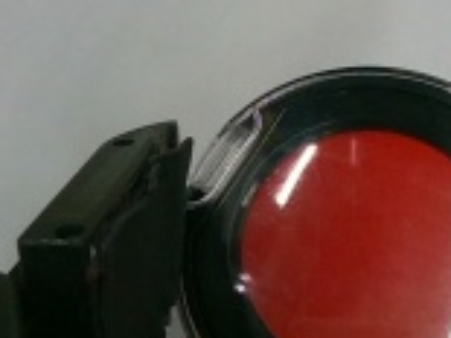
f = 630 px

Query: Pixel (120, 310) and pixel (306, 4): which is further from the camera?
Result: Pixel (306, 4)
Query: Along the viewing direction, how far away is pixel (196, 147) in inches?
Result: 6.4 inches
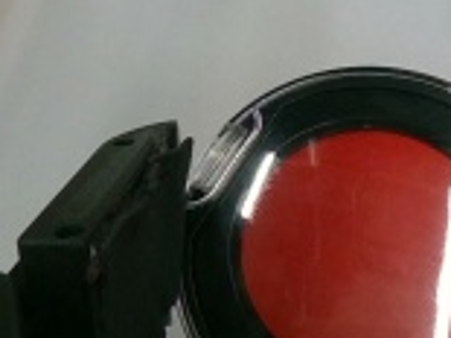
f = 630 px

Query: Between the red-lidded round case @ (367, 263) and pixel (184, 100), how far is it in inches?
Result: 7.5 inches
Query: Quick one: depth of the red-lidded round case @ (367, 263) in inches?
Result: 3.3 inches
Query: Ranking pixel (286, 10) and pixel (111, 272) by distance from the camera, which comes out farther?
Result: Pixel (286, 10)
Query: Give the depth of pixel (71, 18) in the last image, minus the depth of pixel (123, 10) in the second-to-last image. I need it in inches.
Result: 4.4 inches
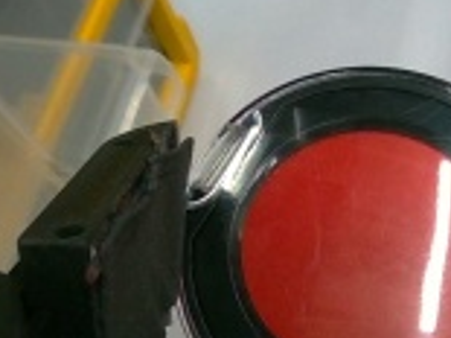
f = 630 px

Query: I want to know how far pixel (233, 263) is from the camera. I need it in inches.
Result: 3.4 inches
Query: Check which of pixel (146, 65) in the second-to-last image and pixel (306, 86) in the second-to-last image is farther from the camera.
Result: Pixel (146, 65) in the second-to-last image
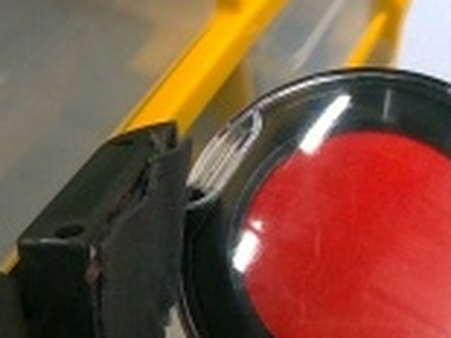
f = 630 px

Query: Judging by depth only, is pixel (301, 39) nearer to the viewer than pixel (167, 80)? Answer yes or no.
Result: No
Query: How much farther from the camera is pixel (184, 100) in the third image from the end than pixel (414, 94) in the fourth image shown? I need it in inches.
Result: 6.8 inches
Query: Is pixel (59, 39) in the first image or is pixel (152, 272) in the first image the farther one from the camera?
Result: Pixel (59, 39) in the first image
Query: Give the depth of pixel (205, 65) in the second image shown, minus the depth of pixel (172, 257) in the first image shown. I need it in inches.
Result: 7.3 inches
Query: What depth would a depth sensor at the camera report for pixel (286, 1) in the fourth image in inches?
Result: 7.2 inches
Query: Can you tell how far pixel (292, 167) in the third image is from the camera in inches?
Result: 3.6 inches
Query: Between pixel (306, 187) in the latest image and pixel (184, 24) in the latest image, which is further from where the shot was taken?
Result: Pixel (184, 24) in the latest image
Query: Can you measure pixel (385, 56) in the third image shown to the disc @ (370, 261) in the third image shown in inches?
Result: 13.7 inches
